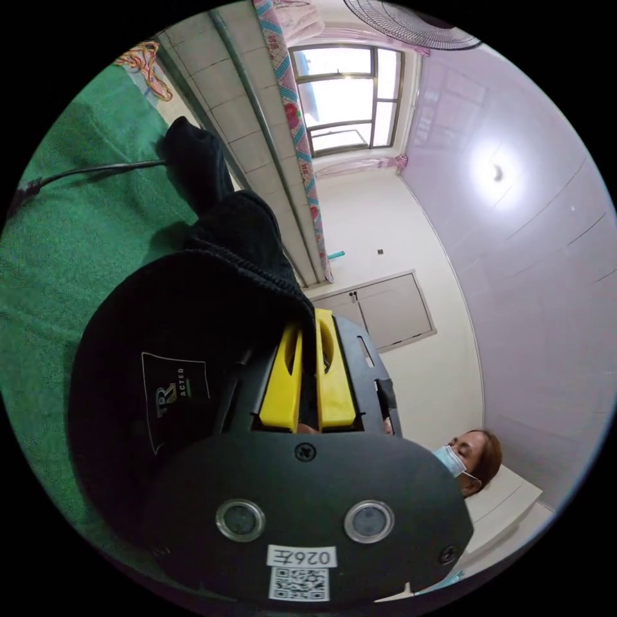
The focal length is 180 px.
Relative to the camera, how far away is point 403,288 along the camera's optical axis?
3.054m

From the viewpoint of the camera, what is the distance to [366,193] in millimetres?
3503

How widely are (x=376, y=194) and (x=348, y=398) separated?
465.5 cm

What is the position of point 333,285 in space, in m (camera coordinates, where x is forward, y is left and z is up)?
(3.252, -0.396, 0.531)

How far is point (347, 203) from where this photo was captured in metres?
3.498

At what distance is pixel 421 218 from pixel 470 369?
10.950ft

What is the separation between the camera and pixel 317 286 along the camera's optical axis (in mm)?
3294

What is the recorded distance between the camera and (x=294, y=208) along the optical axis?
1.385 m

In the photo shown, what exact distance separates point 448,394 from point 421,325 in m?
1.415

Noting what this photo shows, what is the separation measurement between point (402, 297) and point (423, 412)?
2.128 metres

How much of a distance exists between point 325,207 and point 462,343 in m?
3.939

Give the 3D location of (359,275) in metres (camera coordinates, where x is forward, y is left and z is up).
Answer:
(3.212, -0.872, 0.724)

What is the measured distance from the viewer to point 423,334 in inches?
112.63

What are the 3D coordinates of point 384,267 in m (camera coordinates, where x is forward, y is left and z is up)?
(3.179, -1.365, 0.898)

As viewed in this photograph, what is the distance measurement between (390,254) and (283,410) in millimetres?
3701

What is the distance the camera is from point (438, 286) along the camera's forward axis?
9.735 ft

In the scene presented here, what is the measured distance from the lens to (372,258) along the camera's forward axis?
3240mm

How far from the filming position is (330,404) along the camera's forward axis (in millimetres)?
67
